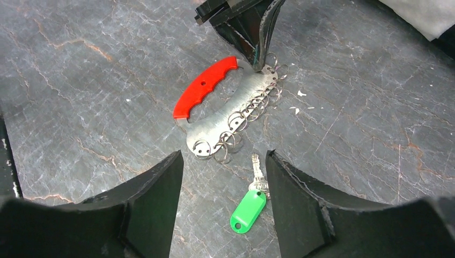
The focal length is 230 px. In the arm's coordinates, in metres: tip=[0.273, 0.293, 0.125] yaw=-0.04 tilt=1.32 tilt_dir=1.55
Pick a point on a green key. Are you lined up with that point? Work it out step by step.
Green key: pixel (250, 207)
Where the gripper would land if it went straight down: (233, 188)
Error right in the picture ~ 0.018 m
Error up in the picture ~ -0.020 m
Picture right, in the arm's axes = (cos(yaw), sin(yaw)) = (cos(-0.04), sin(-0.04)) = (0.999, -0.040)
Picture up, in the arm's axes = (-sin(yaw), cos(yaw)) = (0.040, 0.999)
Move = error right * picture right + error up * picture up = 0.018 * (0.999, -0.040) + (-0.020) * (0.040, 0.999) = (0.017, -0.021) m
Target = tip + move = (0.273, 0.293) + (0.017, -0.021) = (0.290, 0.272) m
Length of the move = sqrt(0.017**2 + (-0.021)**2) = 0.027 m
Lined up (within 0.02 m)? 0.027 >= 0.02, so no
